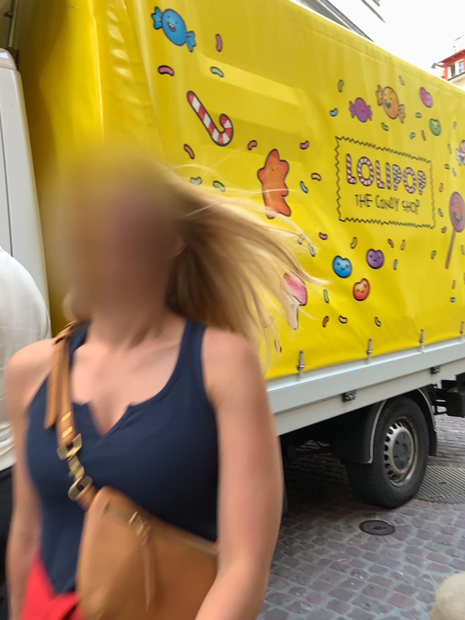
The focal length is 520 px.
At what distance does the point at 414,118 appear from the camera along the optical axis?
3268 millimetres

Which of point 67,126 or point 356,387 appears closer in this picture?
point 67,126

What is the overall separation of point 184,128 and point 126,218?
1.40 meters

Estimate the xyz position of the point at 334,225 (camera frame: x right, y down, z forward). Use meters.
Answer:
(0.52, -0.43, 2.67)

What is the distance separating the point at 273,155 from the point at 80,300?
138 centimetres

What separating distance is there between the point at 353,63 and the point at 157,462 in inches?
108

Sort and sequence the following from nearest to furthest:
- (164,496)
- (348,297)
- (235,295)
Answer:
(164,496) → (235,295) → (348,297)

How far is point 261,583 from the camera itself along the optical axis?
607mm

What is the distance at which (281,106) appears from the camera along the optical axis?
243 centimetres

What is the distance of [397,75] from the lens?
10.2ft

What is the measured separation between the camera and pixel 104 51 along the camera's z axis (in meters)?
1.78

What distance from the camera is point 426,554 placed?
2582 millimetres

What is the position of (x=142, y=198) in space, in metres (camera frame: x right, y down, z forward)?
(-0.13, -0.16, 0.73)

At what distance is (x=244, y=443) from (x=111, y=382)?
8.1 inches

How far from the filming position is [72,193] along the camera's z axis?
6.21 ft

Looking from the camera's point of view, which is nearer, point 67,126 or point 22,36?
point 67,126

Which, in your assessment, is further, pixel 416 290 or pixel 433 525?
pixel 416 290

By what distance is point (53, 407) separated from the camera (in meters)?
0.78

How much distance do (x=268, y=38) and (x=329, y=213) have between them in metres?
0.87

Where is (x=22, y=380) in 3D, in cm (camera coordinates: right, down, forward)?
(-35, 12, 85)

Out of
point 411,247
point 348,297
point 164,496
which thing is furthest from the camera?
point 411,247

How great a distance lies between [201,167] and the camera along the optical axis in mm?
2086

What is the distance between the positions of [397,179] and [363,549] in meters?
2.08
